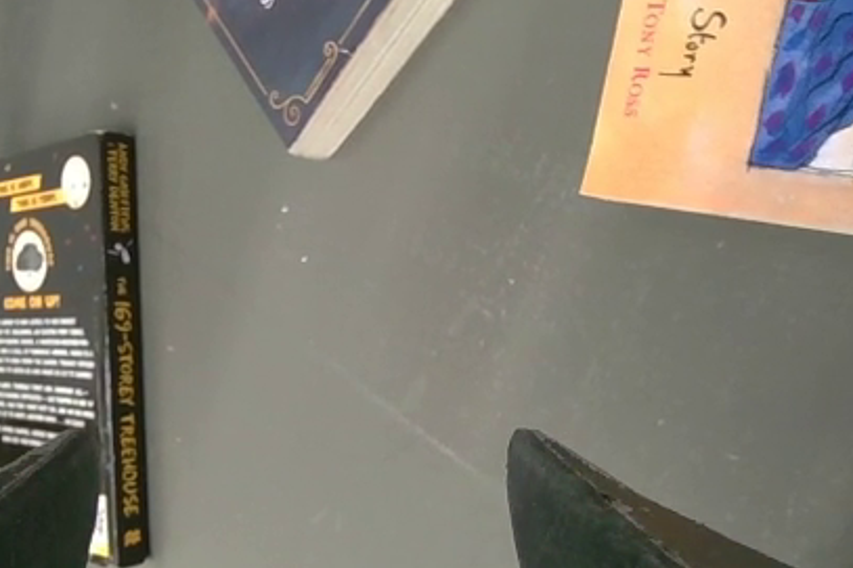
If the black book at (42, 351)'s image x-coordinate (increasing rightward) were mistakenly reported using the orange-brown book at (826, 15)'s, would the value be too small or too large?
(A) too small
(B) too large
B
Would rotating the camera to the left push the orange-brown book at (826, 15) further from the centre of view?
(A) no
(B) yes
B
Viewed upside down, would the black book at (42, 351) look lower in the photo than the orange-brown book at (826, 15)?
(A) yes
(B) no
B
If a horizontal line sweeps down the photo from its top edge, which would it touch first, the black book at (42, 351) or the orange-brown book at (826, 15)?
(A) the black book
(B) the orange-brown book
B
